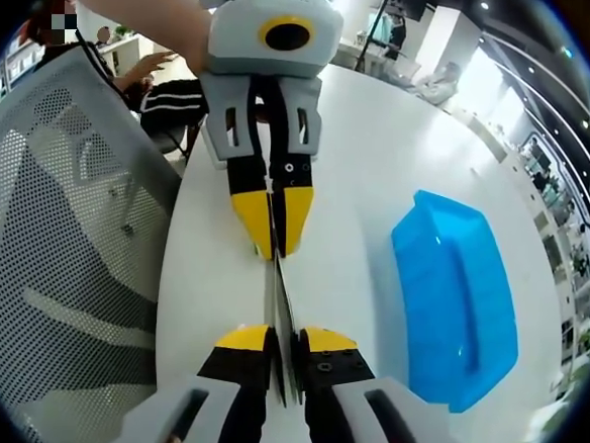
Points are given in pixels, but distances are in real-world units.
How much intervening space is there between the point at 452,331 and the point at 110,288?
0.854 ft

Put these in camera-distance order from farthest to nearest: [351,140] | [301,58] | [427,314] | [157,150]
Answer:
[351,140]
[157,150]
[427,314]
[301,58]

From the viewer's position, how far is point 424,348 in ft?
0.364

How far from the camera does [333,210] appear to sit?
182mm

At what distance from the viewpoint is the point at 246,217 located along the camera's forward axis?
12.2 centimetres

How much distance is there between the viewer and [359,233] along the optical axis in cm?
17.5

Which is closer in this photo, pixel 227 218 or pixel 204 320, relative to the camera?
pixel 204 320

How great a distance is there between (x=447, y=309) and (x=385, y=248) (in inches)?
3.06

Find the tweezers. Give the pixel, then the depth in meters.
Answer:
(278, 291), 0.132 meters

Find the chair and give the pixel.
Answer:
(63, 266)

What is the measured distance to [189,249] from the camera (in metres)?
0.134

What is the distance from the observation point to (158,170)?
8.92 inches

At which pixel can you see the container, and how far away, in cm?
(459, 297), 9.9 cm

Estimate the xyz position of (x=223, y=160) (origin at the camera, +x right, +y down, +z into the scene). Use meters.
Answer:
(-0.041, -0.036, 0.115)

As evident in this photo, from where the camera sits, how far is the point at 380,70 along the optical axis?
1654 millimetres

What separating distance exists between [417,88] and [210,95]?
225.5cm

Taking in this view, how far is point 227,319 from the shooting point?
11.5 centimetres

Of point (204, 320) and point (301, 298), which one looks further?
point (301, 298)

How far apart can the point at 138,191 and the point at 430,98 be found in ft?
7.024

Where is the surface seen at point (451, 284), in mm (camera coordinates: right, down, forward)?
(103, 40, 109)
